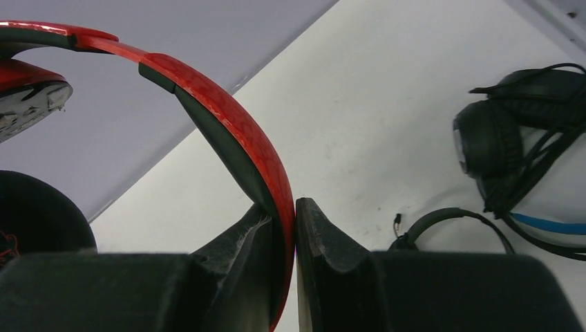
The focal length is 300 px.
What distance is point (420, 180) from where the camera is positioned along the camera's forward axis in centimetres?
43.8

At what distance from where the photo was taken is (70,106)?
19.84 inches

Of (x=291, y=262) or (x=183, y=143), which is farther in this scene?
(x=183, y=143)

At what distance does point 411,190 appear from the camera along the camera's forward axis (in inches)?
17.40

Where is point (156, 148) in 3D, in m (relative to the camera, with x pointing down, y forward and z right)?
(-0.040, 0.697, -0.313)

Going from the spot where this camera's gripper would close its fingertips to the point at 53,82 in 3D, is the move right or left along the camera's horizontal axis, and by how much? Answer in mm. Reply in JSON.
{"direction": "left", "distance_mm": 105}

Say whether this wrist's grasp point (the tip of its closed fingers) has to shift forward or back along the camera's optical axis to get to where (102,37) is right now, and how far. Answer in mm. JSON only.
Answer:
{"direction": "back", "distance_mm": 36}

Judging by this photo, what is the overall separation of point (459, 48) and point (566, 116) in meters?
0.19

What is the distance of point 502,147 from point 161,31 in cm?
49.0

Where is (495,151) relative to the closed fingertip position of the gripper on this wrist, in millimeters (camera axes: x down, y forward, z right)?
(-33, 171, 223)

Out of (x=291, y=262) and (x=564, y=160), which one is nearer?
(x=291, y=262)

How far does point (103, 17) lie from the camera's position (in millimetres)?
410

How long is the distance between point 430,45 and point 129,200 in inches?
29.32

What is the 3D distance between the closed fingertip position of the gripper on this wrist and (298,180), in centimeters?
38.6

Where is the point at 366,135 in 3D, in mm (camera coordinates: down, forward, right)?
(-48, 489, 123)

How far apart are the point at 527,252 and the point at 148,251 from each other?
0.71 meters

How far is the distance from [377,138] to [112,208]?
2.291 ft

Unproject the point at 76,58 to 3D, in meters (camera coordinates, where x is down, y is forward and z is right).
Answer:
(-0.159, 0.441, -0.319)

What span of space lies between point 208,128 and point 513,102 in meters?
0.35

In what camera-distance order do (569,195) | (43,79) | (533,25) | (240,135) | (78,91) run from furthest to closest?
(78,91), (533,25), (569,195), (43,79), (240,135)

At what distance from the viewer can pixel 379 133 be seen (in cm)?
47.9

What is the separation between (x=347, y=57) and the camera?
0.53 m

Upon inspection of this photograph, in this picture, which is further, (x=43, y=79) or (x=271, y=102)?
(x=271, y=102)

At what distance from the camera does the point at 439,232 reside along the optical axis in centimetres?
41.5

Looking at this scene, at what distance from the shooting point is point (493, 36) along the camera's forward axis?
42.3 centimetres

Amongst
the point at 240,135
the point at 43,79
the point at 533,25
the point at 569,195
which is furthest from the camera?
the point at 533,25

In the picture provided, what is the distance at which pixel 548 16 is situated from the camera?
16.09 inches
